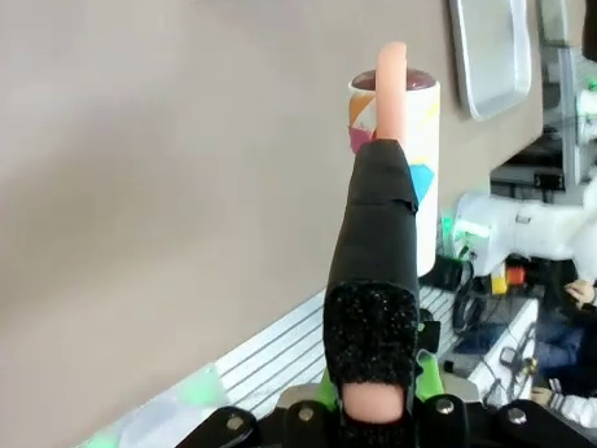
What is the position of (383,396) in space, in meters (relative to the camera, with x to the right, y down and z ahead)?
(0.018, 0.038, 0.096)

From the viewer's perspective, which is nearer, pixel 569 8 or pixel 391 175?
pixel 391 175

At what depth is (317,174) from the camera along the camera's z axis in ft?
1.713

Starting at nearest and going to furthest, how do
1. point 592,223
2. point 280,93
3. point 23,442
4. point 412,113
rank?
point 412,113
point 23,442
point 280,93
point 592,223

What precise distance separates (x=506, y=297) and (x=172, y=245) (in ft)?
3.778

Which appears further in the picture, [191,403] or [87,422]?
[191,403]

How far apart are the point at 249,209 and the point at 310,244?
97 millimetres

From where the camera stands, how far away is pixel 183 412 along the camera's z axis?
1.896 feet

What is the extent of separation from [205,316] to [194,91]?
0.214m

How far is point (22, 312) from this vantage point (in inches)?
12.87

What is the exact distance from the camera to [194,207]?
0.423 meters

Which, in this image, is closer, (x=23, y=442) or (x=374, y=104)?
(x=374, y=104)

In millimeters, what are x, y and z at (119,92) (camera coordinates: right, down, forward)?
(-147, -105, 354)

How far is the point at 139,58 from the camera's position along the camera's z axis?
358mm

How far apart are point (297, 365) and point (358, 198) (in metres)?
0.651

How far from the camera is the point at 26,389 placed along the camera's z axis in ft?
1.094

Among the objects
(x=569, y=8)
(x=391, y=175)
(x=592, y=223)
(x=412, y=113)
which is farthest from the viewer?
(x=569, y=8)

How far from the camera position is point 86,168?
0.347m

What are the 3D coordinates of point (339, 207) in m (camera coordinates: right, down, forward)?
(0.049, -0.019, 0.555)

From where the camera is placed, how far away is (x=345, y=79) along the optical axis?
0.526 m

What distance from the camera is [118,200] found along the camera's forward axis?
372 millimetres

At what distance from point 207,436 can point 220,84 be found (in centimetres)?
37.2

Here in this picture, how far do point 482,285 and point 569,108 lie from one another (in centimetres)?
120.4
